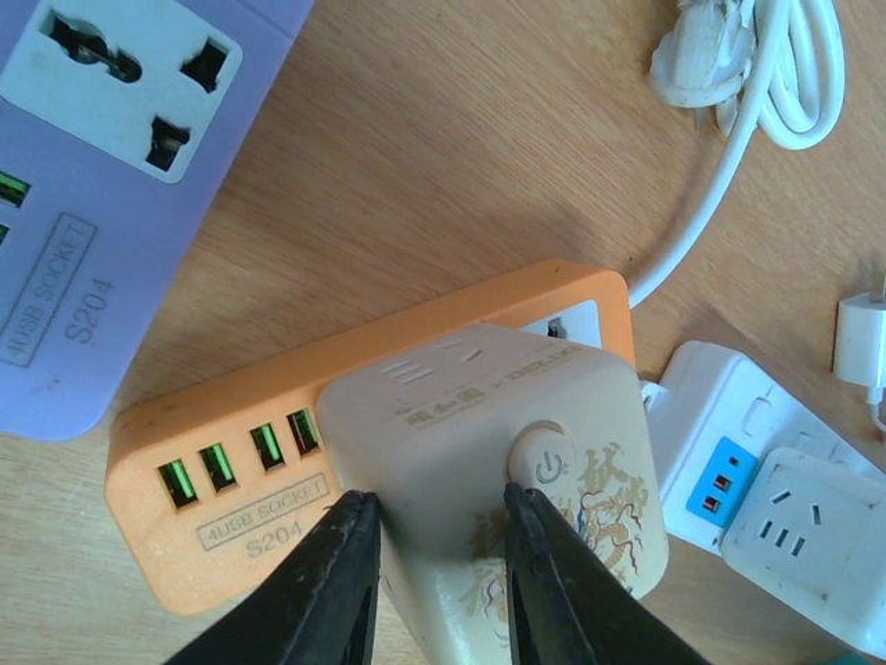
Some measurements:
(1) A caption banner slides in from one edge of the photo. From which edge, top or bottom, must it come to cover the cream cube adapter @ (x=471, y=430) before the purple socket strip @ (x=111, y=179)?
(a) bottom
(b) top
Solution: a
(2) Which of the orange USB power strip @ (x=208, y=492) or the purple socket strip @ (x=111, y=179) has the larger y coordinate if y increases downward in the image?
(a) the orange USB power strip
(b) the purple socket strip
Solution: a
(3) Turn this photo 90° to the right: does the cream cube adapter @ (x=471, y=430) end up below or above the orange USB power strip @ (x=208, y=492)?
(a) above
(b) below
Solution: b
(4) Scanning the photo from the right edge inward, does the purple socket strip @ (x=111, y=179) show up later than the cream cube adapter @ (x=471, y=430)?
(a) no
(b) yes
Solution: b
